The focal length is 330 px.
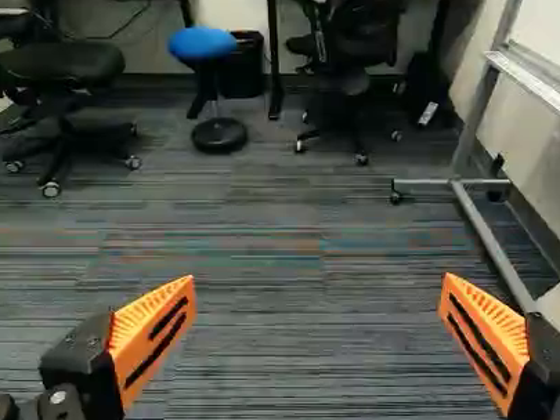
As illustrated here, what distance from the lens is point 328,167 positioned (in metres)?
1.781

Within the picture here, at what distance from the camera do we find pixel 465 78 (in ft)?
6.323

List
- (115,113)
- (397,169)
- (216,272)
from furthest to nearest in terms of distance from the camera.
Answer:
(115,113), (397,169), (216,272)

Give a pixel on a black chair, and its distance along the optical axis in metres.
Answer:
(367, 37), 1.527 metres

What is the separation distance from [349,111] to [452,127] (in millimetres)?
707

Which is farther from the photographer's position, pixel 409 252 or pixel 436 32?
pixel 436 32

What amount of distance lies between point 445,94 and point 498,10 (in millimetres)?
516

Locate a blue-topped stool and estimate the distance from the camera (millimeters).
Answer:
(201, 46), 1559 millimeters

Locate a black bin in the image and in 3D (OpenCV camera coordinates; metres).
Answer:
(242, 69), at (-0.259, -0.998, 2.368)

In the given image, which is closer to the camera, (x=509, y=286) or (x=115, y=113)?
(x=509, y=286)

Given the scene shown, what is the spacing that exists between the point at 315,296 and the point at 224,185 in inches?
31.07

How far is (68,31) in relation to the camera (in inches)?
98.48

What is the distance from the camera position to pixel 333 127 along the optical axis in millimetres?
2061

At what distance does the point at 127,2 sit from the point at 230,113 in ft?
3.445

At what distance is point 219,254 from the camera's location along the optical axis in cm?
134.5

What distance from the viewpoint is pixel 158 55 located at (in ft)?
8.505

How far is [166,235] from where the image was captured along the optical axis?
144.3 centimetres

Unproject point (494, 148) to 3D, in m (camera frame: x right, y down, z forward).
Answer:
(1.113, -0.322, 1.613)

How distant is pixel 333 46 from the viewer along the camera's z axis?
1.507m

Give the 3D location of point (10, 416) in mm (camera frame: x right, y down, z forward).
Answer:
(-83, 64, 106)
